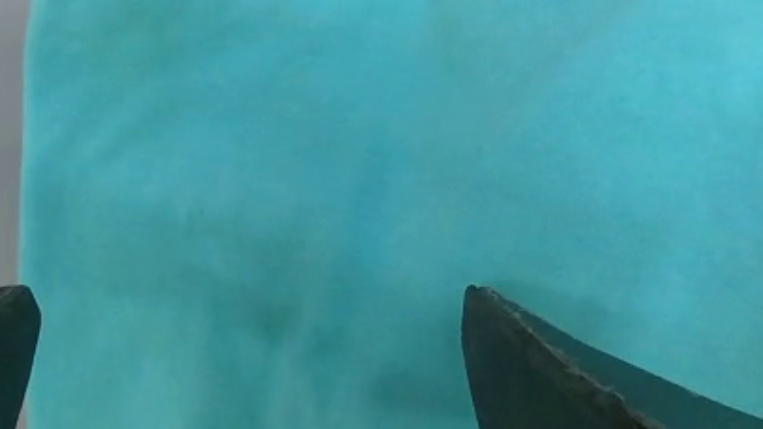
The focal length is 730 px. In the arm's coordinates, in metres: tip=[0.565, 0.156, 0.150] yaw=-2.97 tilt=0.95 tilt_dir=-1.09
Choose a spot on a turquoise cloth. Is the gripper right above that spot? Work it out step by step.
Turquoise cloth: pixel (580, 94)
Where the gripper would land: (333, 277)
Error right in the image ~ 0.063 m
Error up in the image ~ 0.050 m
Image right, in the arm's axes = (cos(yaw), sin(yaw)) = (cos(-2.97), sin(-2.97)) = (-0.985, -0.171)
Image up, in the arm's axes = (-sin(yaw), cos(yaw)) = (0.171, -0.985)
Move = error right * image right + error up * image up = 0.063 * (-0.985, -0.171) + 0.050 * (0.171, -0.985) = (-0.054, -0.060) m
Goal = tip + move = (0.565, 0.156) + (-0.054, -0.060) = (0.511, 0.096) m
Distance to move = sqrt((-0.054)**2 + (-0.060)**2) = 0.081 m
Lined up (within 0.02 m)? 0.081 >= 0.02, so no
